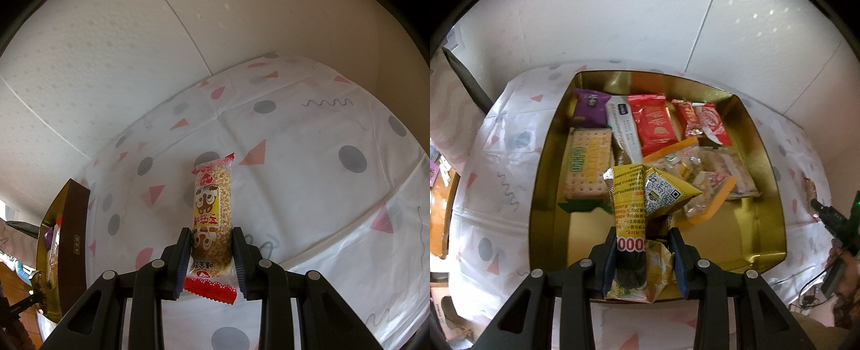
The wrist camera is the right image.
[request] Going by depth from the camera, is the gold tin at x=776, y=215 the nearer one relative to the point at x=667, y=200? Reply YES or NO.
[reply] NO.
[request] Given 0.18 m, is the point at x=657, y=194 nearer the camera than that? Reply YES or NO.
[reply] YES.
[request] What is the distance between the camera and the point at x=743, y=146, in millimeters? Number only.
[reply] 229
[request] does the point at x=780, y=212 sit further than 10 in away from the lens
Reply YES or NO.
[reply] NO.
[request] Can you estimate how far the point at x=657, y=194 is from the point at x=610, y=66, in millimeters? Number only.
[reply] 315
